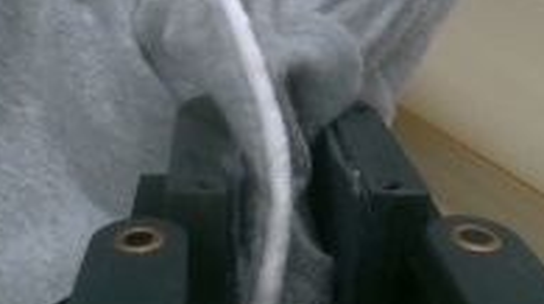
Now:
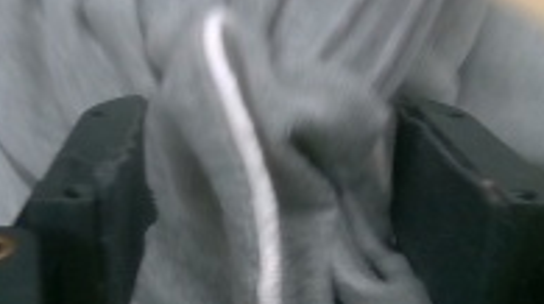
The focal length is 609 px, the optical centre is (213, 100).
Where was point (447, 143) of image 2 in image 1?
on the gripper
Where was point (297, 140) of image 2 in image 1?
moved
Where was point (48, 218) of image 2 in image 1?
on the gripper
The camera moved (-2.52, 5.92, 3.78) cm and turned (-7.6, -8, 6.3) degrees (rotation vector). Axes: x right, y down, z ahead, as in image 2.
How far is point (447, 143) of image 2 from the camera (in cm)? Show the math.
In image 1: it moves with the camera, so can't triangulate
Depth by eye ≈ 8.5 cm
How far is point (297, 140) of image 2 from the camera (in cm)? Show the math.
In image 1: it moved, so can't triangulate
Depth by eye ≈ 9.7 cm
